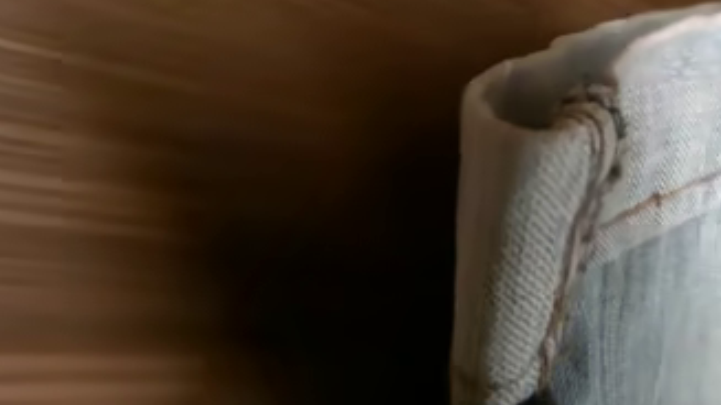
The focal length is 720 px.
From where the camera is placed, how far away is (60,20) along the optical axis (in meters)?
0.08

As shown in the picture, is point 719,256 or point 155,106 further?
point 719,256

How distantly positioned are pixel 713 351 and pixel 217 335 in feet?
0.33

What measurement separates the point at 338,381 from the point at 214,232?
1.14 inches

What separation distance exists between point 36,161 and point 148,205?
0.50 inches

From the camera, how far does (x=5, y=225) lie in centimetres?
8.4

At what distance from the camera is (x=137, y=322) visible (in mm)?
92

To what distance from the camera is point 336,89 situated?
0.10 metres

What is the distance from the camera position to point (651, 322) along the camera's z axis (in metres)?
0.13

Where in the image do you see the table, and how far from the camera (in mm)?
[113, 62], 85 mm

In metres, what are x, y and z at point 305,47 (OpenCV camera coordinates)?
(-0.007, -0.020, 0.094)

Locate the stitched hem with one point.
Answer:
(578, 203)

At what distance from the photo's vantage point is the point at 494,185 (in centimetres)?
9.0

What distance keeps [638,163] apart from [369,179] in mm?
51

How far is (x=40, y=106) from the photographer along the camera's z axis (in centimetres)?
8.3

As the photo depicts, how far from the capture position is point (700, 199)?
132 mm

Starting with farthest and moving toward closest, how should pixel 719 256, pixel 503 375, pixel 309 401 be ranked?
pixel 719 256, pixel 309 401, pixel 503 375

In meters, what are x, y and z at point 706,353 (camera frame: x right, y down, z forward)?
(0.070, 0.031, 0.140)

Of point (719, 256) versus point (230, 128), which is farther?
point (719, 256)
